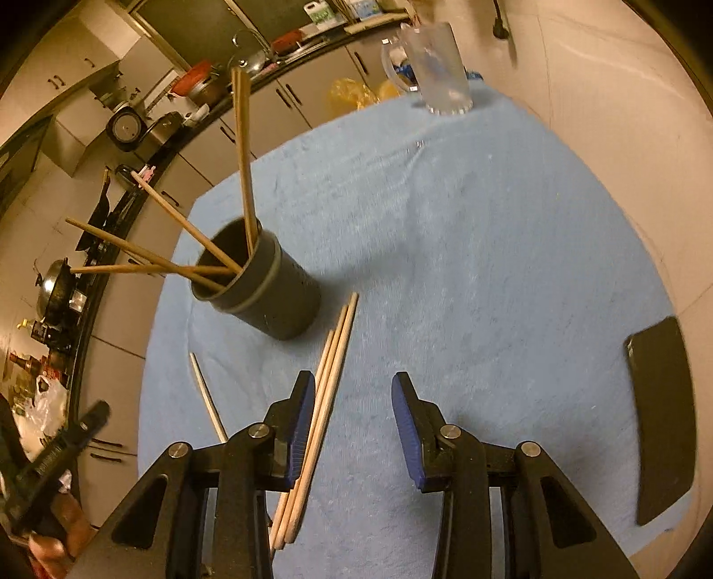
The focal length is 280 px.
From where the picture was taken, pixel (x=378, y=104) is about 41.1 cm away.
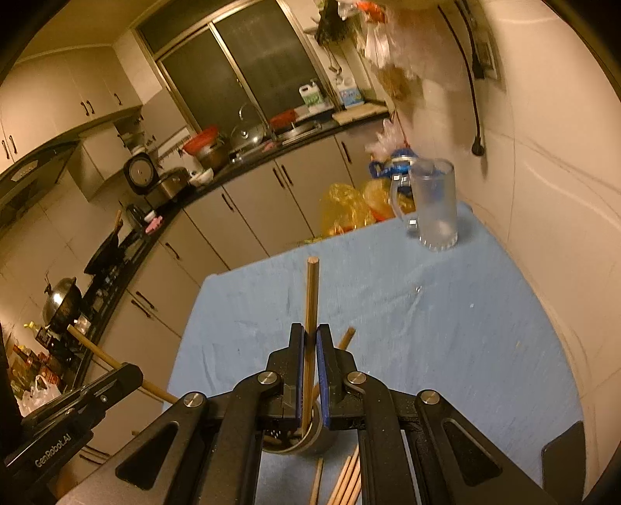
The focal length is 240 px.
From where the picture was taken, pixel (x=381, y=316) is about 35.1 cm away.
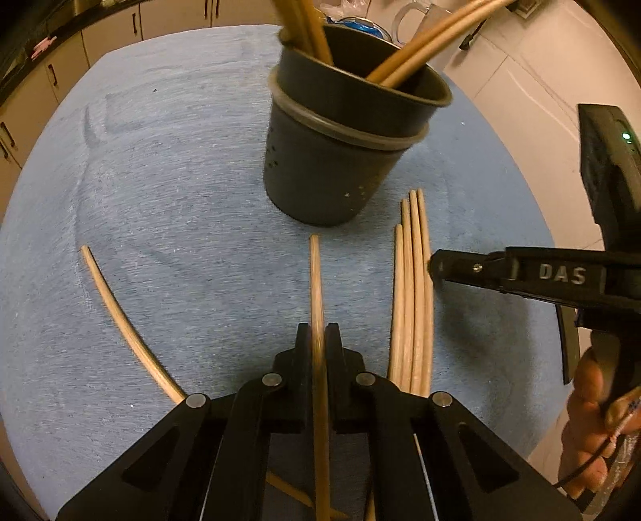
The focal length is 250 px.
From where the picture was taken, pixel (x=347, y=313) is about 14.2 cm away.
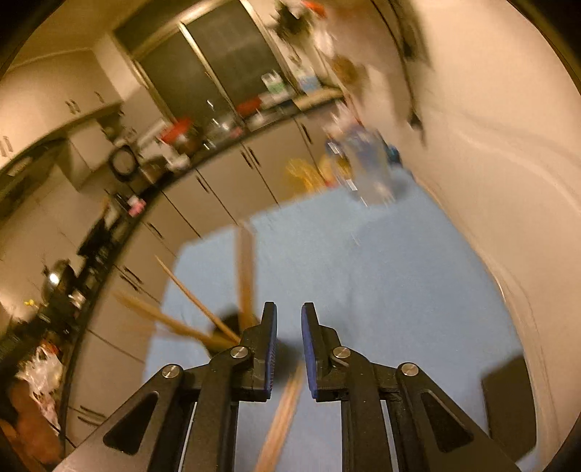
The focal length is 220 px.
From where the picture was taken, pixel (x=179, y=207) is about 157.3 cm away.
